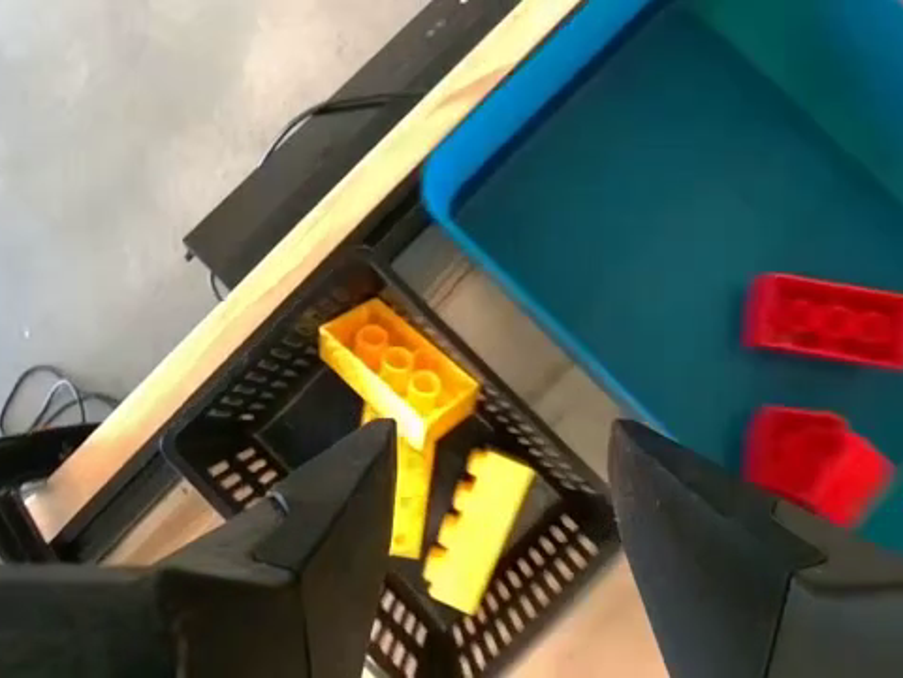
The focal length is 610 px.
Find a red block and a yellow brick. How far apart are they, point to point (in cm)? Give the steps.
Red block: at (819, 319), depth ≈ 26.9 cm
Yellow brick: at (488, 498), depth ≈ 25.3 cm
Offset across the image ≈ 16.6 cm
Depth offset = 26.9 - 25.3 = 1.6 cm
Straight-line distance = √(offset across the image² + depth offset²) = √(16.6² + 1.6²) = 16.7 cm
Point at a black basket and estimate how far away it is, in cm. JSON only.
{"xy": [275, 407], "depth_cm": 27.9}
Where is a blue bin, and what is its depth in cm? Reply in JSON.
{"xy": [719, 142], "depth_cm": 29.5}
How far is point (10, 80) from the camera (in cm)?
118.6
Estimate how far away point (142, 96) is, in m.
1.18
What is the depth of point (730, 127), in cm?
29.5
